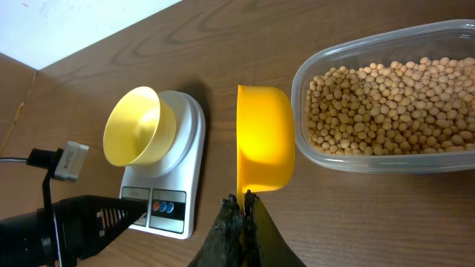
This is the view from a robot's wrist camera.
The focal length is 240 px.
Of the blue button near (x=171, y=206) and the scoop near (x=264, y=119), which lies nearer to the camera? The scoop is in front.
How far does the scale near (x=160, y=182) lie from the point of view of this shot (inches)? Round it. Somewhere near 14 in.
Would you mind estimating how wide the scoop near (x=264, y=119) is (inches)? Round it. 1 in, roughly.
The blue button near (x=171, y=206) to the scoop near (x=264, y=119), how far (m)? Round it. I'd say 0.28 m.
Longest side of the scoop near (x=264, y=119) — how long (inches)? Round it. It's 2 in long.
